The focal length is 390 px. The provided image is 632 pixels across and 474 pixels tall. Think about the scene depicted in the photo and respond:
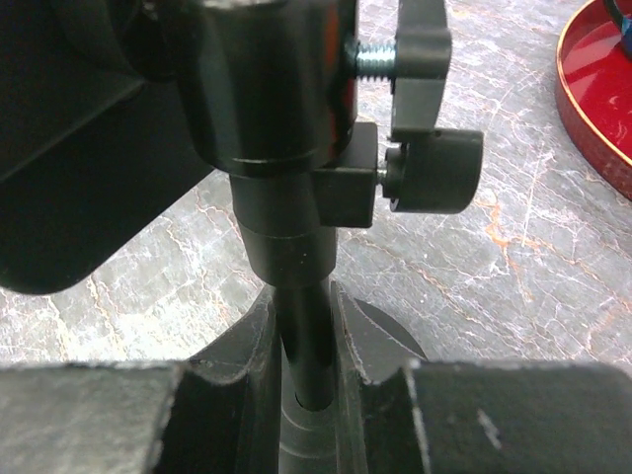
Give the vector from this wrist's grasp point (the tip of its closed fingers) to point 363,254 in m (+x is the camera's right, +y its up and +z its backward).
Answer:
(0.032, 0.011, -0.083)

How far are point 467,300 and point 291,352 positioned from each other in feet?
0.428

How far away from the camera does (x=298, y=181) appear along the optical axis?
64 millimetres

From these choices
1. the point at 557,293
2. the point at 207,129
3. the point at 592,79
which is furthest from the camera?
the point at 592,79

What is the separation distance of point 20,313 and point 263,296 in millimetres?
195

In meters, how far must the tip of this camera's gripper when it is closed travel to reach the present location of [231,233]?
0.115

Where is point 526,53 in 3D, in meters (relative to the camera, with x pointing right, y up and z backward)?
(0.180, 0.156, -0.324)

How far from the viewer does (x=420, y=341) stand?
0.200m

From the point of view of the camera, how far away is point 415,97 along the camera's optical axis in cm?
5.5

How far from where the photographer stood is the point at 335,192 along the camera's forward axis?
0.222 feet

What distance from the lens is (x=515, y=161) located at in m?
0.261

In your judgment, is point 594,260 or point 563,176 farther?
point 563,176

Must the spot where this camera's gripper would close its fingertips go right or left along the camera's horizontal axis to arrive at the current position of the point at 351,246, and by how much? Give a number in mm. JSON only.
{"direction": "right", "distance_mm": 24}

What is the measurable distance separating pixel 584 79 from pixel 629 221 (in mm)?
129

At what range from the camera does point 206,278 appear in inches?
9.15

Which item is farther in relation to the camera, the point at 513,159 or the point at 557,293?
the point at 513,159

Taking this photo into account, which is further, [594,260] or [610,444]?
[594,260]

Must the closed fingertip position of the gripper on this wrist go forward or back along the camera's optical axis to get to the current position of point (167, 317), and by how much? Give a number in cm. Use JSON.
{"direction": "forward", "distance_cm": 7.2}

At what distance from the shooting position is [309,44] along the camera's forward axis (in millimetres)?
49

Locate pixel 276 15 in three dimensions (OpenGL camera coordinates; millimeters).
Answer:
(-5, 28, -48)

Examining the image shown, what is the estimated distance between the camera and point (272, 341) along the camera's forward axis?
90 mm

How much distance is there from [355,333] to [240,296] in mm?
141

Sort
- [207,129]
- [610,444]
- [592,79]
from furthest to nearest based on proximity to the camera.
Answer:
[592,79]
[207,129]
[610,444]

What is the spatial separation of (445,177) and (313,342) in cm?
6.7

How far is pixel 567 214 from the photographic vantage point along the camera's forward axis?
234 mm

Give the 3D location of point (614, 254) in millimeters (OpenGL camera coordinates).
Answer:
(171, -9, -217)
